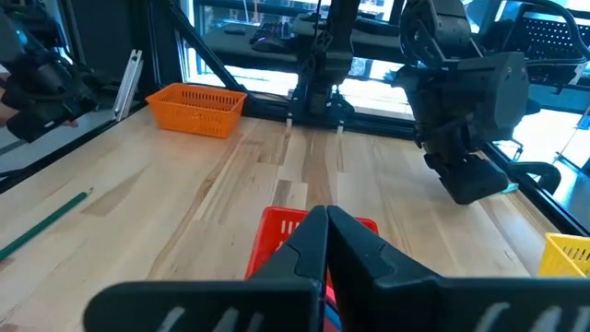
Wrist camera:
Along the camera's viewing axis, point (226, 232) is 34.0 cm out.
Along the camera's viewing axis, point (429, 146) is 41.6 cm out.
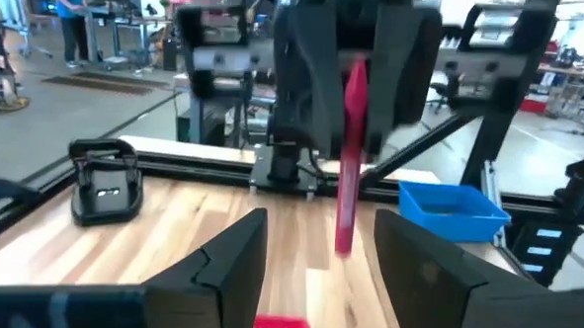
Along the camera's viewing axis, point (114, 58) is 504.0 cm out.
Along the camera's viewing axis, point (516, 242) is 61.5 cm out.
